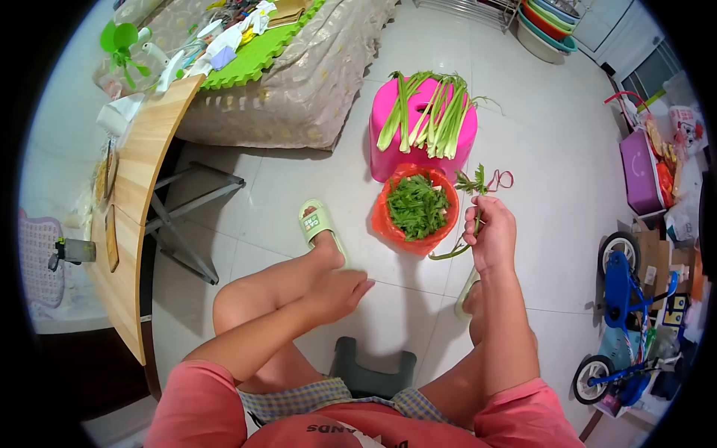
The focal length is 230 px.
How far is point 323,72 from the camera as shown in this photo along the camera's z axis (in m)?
0.486

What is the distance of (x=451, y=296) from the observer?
73.5 centimetres

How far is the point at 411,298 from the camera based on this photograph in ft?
2.477

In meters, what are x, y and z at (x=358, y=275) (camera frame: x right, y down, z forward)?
(-0.017, 0.078, 0.344)

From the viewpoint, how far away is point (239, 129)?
2.175ft

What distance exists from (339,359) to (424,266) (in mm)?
425

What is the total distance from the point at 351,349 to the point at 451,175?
24.95 inches

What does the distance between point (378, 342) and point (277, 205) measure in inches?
25.06

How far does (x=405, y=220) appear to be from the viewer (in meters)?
0.588

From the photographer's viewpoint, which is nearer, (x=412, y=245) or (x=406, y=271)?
(x=412, y=245)

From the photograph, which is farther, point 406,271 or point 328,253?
point 406,271

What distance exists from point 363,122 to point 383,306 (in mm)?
697

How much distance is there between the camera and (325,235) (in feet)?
2.297

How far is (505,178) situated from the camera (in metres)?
0.778

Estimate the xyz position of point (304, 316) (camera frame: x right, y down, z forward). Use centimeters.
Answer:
(-9.2, 13.0, 29.3)

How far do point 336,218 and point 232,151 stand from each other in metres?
0.555

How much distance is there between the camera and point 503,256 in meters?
0.242

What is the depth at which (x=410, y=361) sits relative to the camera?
68.0cm

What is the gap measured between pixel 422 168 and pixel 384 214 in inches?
6.55

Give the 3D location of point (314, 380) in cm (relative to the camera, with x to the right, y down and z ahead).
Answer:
(-11.3, 31.9, 38.1)
